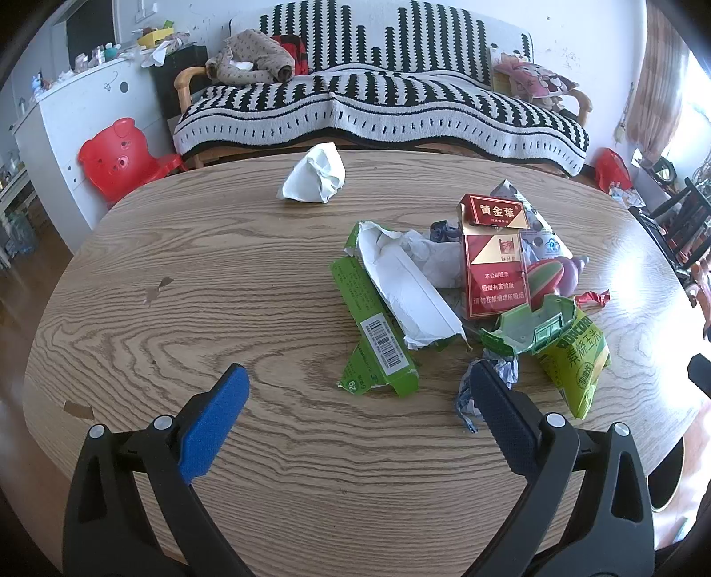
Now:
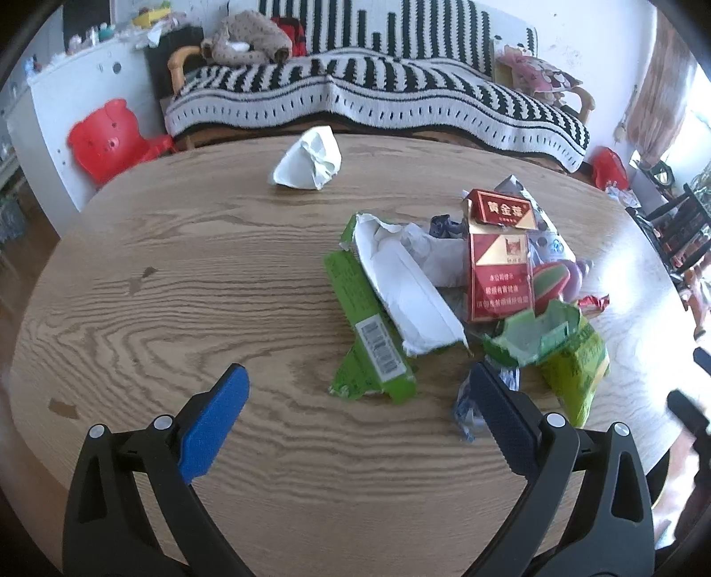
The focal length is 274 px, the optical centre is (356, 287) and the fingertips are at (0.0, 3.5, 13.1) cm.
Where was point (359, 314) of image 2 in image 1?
[364, 313]
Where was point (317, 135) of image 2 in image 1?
[321, 151]
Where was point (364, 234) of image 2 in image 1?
[367, 240]
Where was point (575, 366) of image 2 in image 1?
[573, 356]
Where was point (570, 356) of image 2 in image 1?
[567, 347]
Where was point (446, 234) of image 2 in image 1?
[445, 239]
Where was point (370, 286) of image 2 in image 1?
[374, 287]
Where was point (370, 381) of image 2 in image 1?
[375, 376]
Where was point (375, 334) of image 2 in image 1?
[379, 331]
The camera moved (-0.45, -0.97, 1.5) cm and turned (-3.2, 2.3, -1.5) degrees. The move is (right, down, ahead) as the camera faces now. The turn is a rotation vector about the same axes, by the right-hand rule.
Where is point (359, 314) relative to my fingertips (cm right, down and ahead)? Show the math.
Same point in image 1: (364, 313)
Lens distortion: small
Without the rotation = (364, 313) rotated by (3.2, -2.3, 1.5) degrees = (353, 298)
Disparity in y = 298 − 314 = -16 px
Pixels from centre = 298 − 287 = 11 px
Depth = (focal length × move down − pixels from centre × move ahead) ÷ disparity = (274 × (-0.97) − 11 × 1.5) ÷ (-16) = (-265.78 − 16.5) ÷ (-16) = -282.28 ÷ (-16) = 17.6 cm
Right of the camera = (x − centre x) × depth ÷ focal length = (359 − 356) × 17.6 ÷ 274 = 0.2 cm
Down from the camera = (y − centre y) × depth ÷ focal length = (314 − 287) × 17.6 ÷ 274 = 1.7 cm
From the fingertips = (right, down, depth) − fingertips = (0.2, 1.7, 17.6) − (0.0, 3.5, 13.1) = (0.2, -1.8, 4.5) cm
Between the fingers? no
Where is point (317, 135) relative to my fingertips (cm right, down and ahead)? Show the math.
Same point in image 1: (321, 151)
Lens distortion: too large to triangulate
Depth ≈ 25.4 cm
Right of the camera ≈ -4.2 cm
Down from the camera ≈ -16.1 cm
From the fingertips = (right, down, depth) − fingertips = (-4.2, -16.1, 25.4) − (0.0, 3.5, 13.1) = (-4.2, -19.6, 12.3) cm
Between the fingers? no
